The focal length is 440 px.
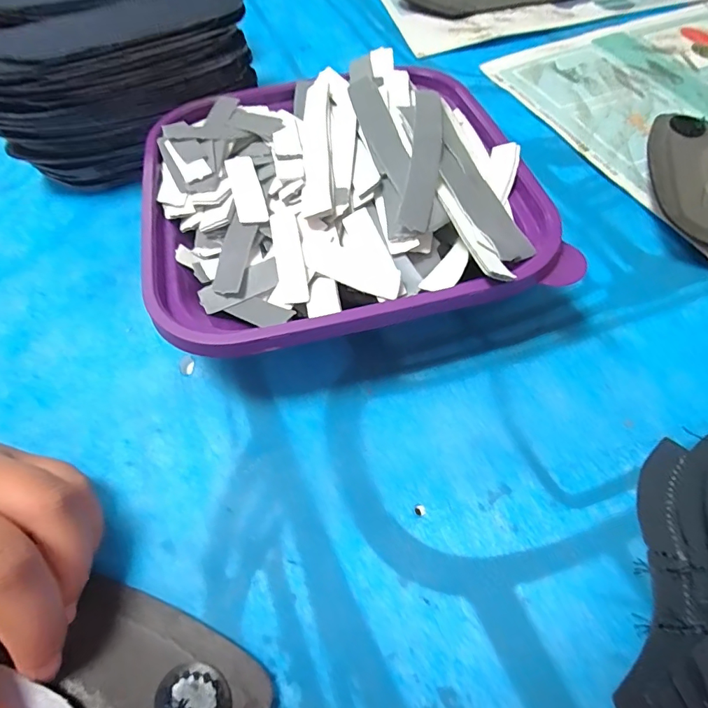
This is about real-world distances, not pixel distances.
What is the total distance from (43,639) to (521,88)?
40.9 cm

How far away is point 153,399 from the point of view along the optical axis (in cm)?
20.1

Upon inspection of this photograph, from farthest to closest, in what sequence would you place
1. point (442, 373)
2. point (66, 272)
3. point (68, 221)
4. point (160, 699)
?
point (68, 221), point (66, 272), point (442, 373), point (160, 699)

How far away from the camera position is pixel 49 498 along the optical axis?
14.1cm

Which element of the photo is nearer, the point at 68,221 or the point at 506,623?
the point at 506,623

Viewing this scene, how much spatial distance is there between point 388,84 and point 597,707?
28.2cm

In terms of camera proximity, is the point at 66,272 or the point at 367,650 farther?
the point at 66,272

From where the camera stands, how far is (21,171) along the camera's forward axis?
0.984 ft

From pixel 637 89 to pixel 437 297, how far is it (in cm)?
28.1

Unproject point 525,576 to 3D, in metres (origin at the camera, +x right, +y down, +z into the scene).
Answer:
(0.061, 0.079, 0.156)

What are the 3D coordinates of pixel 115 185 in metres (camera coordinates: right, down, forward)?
(-0.155, -0.110, 0.284)

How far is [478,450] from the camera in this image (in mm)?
178

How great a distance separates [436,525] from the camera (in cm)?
16.7

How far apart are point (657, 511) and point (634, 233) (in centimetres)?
15.6

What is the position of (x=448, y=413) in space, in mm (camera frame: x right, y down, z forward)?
(40, 25, 185)

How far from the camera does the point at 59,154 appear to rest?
0.265 metres

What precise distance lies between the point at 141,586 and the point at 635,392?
8.33 inches

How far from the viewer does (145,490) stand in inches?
7.05

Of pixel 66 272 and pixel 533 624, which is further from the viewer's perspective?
pixel 66 272

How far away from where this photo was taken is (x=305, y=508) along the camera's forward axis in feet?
0.559

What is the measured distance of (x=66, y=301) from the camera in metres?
0.234

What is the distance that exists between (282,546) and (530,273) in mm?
144

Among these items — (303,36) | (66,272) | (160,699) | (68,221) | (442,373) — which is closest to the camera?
(160,699)
